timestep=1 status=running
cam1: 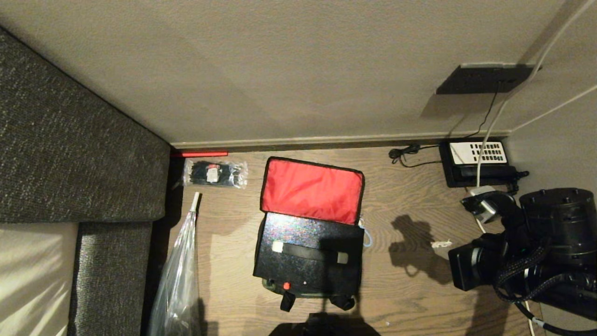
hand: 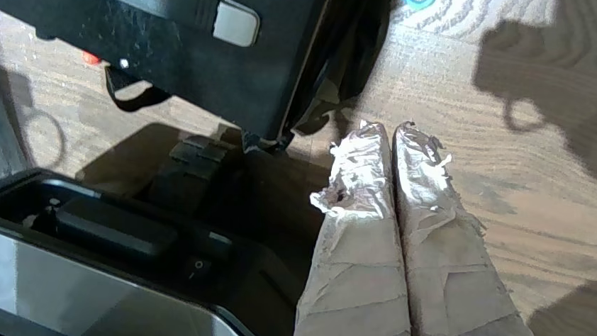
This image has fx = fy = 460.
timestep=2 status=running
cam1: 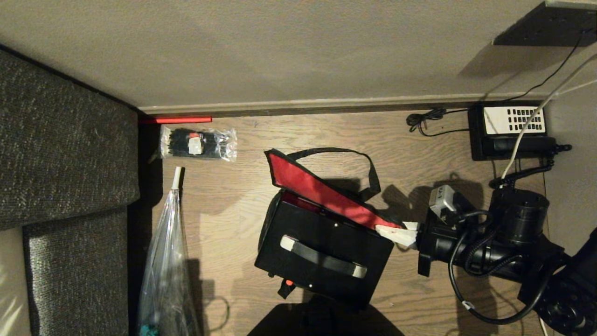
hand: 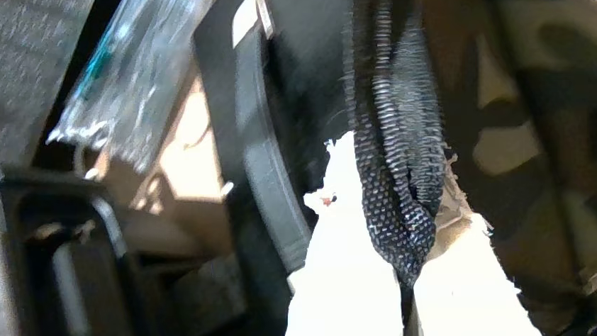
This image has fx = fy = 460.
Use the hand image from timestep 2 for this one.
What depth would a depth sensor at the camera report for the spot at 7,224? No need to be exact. 0.31 m
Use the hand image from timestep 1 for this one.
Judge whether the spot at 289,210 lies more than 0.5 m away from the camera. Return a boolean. true
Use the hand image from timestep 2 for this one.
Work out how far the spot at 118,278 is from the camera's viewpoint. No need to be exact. 0.32 m
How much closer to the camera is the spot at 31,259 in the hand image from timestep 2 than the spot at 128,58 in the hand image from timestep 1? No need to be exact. 0.10 m
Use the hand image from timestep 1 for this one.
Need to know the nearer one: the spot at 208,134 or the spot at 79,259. the spot at 79,259
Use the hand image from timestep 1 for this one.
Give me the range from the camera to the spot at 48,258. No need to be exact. 0.37 m
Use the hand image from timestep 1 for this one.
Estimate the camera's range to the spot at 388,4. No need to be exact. 0.45 m
